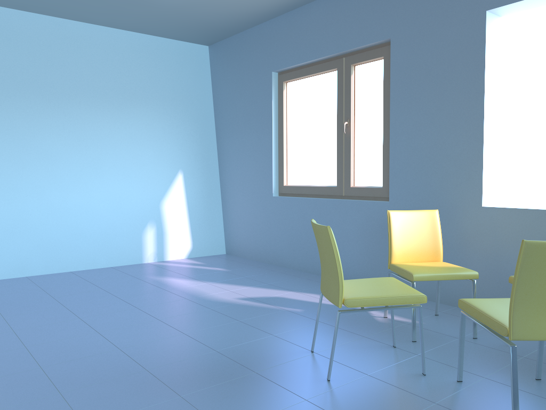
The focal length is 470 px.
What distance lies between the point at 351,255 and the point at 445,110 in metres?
1.44

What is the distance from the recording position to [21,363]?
235 cm

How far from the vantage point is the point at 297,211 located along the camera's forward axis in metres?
4.59

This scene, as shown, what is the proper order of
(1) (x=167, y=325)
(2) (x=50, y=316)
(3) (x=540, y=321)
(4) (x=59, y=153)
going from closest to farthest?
(3) (x=540, y=321) → (1) (x=167, y=325) → (2) (x=50, y=316) → (4) (x=59, y=153)

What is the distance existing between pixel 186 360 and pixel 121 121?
3311 millimetres

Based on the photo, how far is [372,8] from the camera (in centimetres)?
377

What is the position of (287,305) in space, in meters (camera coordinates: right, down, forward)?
(0.10, 0.72, 3.37)

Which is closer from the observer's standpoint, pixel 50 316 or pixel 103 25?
pixel 50 316

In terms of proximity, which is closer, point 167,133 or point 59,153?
point 59,153

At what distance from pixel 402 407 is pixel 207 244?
384 centimetres

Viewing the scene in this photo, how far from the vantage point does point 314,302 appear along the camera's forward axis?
3.44 meters

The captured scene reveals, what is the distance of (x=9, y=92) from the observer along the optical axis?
436 cm

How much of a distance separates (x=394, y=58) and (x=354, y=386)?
8.30ft

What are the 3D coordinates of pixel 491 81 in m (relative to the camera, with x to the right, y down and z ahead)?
(1.45, -0.82, 3.13)

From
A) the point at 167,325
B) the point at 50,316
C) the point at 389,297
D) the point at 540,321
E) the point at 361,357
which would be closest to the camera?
the point at 540,321

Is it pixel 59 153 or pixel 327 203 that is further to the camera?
pixel 59 153

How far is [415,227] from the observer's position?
302 centimetres

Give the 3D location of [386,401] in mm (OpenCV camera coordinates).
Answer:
(466, 803, 1937)

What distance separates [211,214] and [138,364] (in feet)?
10.9

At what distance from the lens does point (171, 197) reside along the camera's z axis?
5.27 metres

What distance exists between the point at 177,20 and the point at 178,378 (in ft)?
12.4

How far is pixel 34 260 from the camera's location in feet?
14.6

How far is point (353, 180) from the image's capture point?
4.12m
